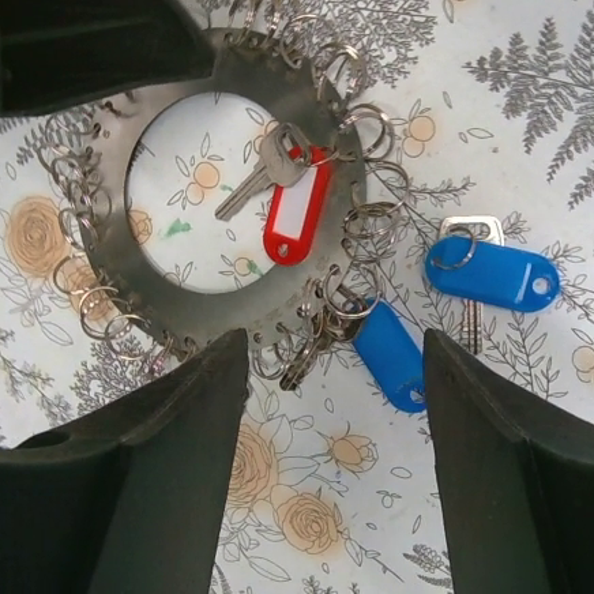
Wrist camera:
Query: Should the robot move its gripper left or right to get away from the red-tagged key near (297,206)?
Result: right
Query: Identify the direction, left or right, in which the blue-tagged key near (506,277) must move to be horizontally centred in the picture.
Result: left
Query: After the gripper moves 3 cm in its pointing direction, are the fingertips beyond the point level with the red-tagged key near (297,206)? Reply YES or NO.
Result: NO
